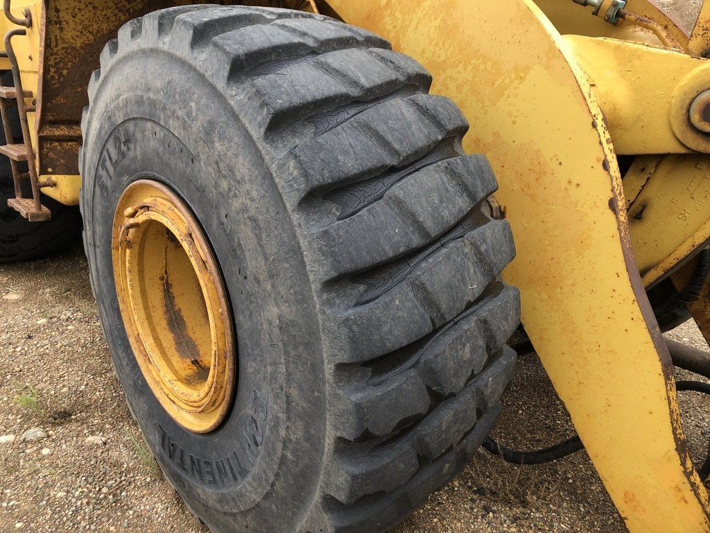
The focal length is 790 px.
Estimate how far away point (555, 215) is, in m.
2.093
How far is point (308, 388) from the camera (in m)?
1.904
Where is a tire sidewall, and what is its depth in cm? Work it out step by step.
Location: (248, 276)
Edges: (149, 56), (280, 529)
Size in the image = √((280 - 149)² + (529 - 56)²) = 491 px
Physical size ≈ 126.9 cm
Depth = focal length × physical size / size in the image = 790 × 126.9 / 491 = 204.2 cm
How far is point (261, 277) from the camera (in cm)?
193.4
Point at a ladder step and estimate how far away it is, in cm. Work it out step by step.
Location: (29, 209)
Edges: (7, 200), (50, 218)
Size in the image = √((50 - 7)² + (218 - 200)²) = 47 px
Physical size ≈ 19.3 cm
Depth = focal length × physical size / size in the image = 790 × 19.3 / 47 = 324.4 cm
